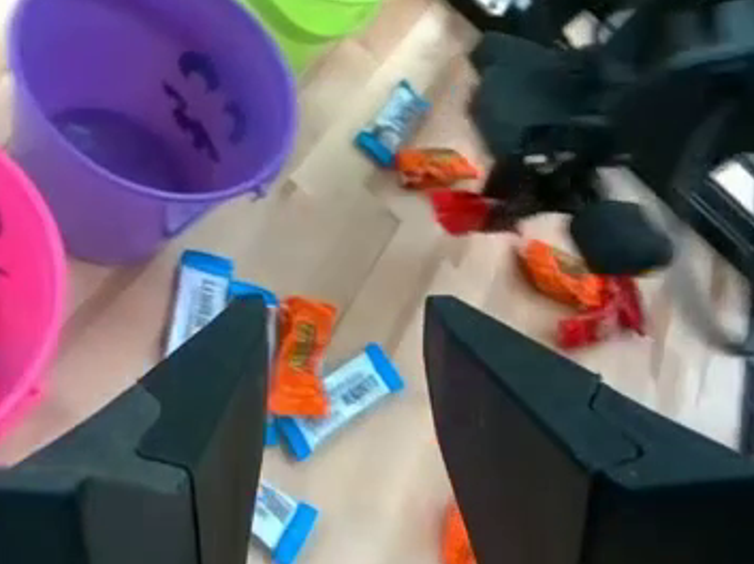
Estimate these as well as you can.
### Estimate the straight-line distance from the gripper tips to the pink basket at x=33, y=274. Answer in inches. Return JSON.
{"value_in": 8.3}

